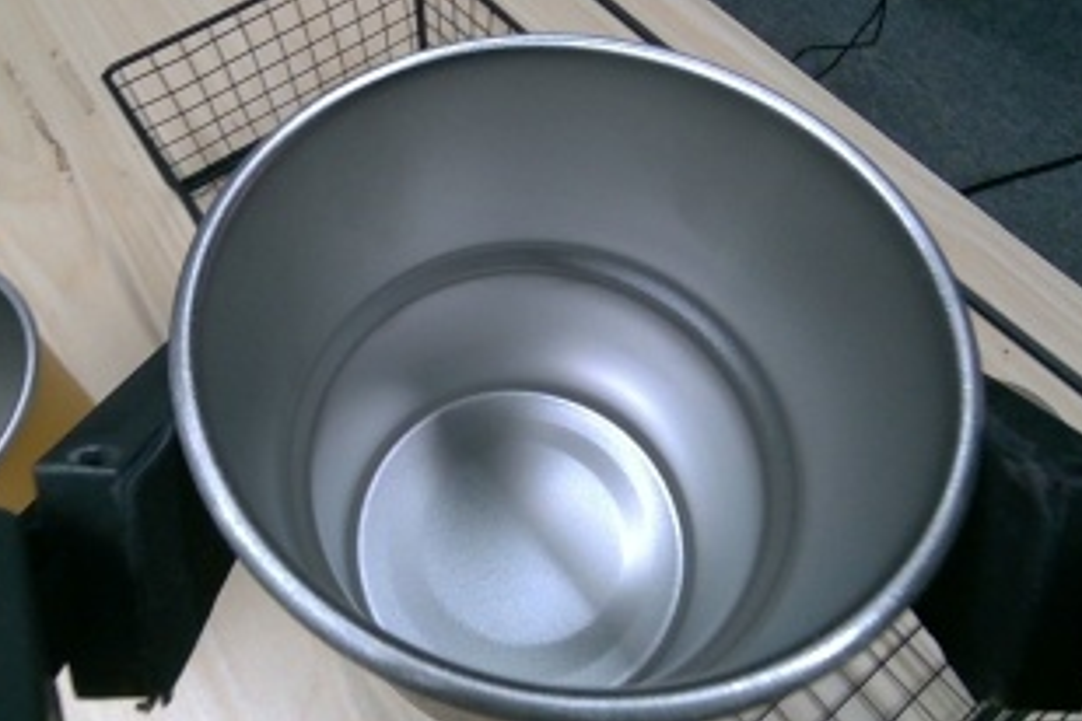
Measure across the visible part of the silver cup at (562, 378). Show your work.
True span ≈ 7.3 cm
Endpoints: (173, 378), (978, 378)
Apparent span = 978 - 173 = 805 px
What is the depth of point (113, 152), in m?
0.376
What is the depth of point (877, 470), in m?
0.078
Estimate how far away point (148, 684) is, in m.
0.070
